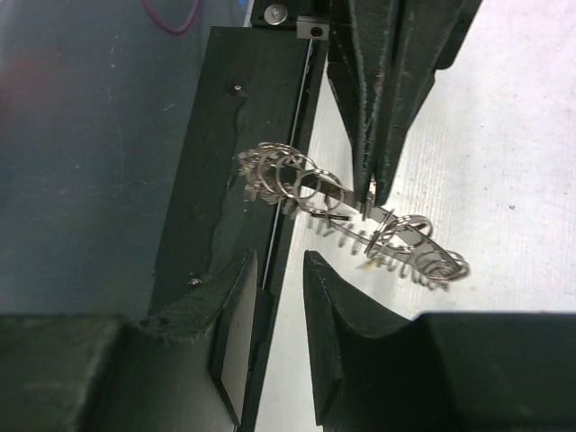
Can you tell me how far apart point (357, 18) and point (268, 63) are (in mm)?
350

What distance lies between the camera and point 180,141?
450 millimetres

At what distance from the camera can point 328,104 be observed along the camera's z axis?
42.2 centimetres

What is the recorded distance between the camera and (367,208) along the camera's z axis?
0.472ft

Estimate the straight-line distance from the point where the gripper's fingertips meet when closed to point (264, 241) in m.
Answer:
0.260

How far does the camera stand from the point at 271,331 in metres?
0.389

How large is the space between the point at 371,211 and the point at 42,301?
474 mm

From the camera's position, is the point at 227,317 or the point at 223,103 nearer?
the point at 227,317

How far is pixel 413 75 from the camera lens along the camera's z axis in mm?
123

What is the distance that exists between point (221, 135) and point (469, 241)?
30.6 cm

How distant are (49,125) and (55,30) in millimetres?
154

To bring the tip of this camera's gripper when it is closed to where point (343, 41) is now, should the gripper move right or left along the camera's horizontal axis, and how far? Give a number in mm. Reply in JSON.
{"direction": "right", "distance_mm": 27}

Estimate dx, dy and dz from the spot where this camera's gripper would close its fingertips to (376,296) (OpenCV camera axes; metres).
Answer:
(0.098, 0.067, 0.222)

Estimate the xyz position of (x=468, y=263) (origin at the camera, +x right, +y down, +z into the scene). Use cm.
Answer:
(18.6, 4.9, 35.9)

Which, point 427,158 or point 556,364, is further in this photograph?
point 427,158

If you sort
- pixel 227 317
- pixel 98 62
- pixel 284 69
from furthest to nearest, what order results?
pixel 98 62
pixel 284 69
pixel 227 317

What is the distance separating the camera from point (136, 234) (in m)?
0.439

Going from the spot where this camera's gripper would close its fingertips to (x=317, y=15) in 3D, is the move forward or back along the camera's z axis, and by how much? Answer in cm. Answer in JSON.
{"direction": "forward", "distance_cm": 2.2}

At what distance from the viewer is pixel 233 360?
85 mm

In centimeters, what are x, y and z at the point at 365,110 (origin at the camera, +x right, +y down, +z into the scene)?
(2.9, -3.8, 13.0)

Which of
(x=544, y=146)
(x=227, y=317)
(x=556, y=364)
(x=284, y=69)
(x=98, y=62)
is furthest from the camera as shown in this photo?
(x=98, y=62)

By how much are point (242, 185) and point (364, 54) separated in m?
0.311

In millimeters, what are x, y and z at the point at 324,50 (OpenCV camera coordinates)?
(48, -204, 438)

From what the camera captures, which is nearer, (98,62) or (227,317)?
(227,317)

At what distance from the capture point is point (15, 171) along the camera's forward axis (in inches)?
19.33

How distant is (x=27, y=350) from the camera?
1.23 inches

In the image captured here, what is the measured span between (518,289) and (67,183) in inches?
21.72
